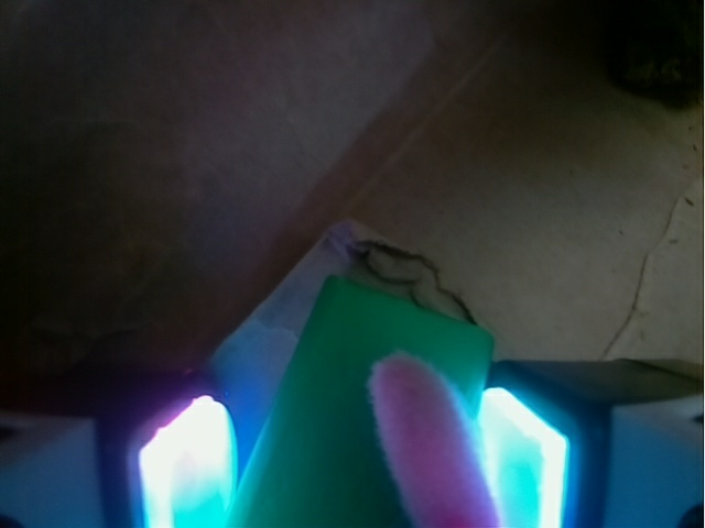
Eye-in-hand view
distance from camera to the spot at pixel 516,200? 9.9cm
